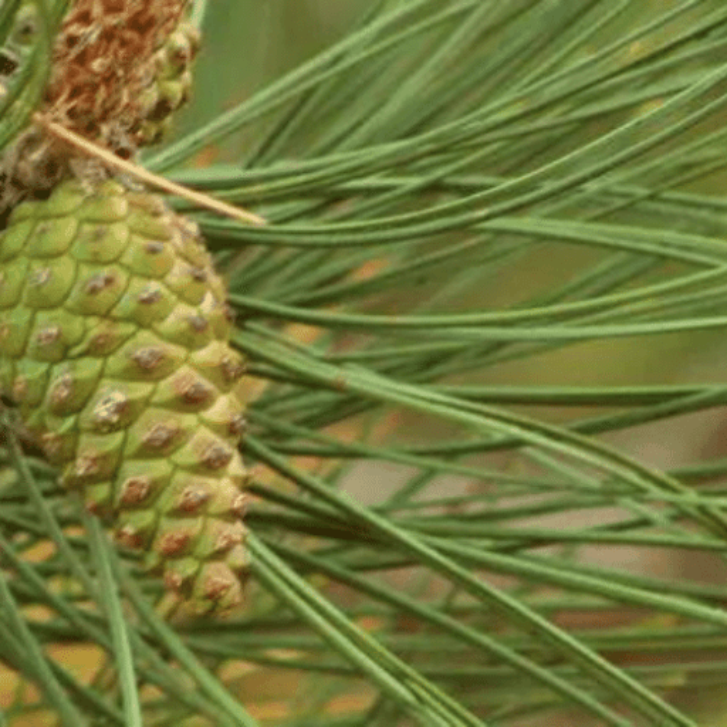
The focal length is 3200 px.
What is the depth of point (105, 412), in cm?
48.9
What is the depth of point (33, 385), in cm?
49.3
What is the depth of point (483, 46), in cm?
60.1
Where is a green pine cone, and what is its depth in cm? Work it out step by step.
Pixel: (168, 84)
Edges: (144, 145), (190, 23)
Apparent span = √((190 - 144)² + (145 - 23)²) = 130 px
Real span ≈ 2.1 cm
Distance from the camera = focal length · real span / apparent span = 3200 · 2.1 / 130 = 51.7 cm
